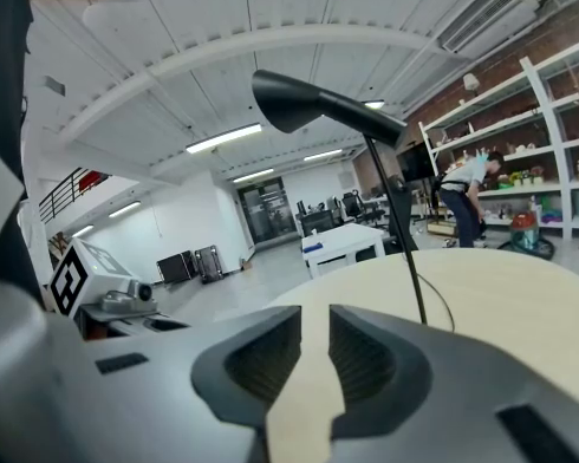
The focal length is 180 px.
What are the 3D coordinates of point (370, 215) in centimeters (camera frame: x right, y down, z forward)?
(190.1, -36.6, 387.8)

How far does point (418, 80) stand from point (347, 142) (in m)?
2.384

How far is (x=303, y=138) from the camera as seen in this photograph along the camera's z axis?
160.49 inches

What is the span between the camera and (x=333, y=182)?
4.650 metres

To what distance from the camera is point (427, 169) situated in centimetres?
263.1

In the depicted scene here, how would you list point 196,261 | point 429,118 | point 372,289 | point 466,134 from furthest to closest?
1. point 196,261
2. point 429,118
3. point 466,134
4. point 372,289

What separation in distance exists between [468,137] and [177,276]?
618.1cm

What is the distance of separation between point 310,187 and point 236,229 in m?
2.398

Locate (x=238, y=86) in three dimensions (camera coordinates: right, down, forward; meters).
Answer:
(-0.724, -1.828, 1.867)

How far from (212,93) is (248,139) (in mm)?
1576

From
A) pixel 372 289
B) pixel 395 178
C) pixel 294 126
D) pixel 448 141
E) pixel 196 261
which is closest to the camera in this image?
pixel 294 126

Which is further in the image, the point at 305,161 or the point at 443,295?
the point at 305,161

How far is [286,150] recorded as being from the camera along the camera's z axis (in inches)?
180.89

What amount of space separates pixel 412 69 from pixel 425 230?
2890 mm

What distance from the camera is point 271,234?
4.915 meters

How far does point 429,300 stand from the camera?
1.179 feet

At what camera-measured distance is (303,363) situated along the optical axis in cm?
34.8

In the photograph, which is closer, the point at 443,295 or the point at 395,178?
the point at 443,295

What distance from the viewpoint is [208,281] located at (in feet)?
14.538

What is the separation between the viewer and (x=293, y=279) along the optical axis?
291.7 centimetres

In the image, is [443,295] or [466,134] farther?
[466,134]

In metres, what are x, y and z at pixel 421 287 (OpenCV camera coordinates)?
(0.381, 0.174, 0.426)

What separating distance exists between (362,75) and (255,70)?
1629 millimetres
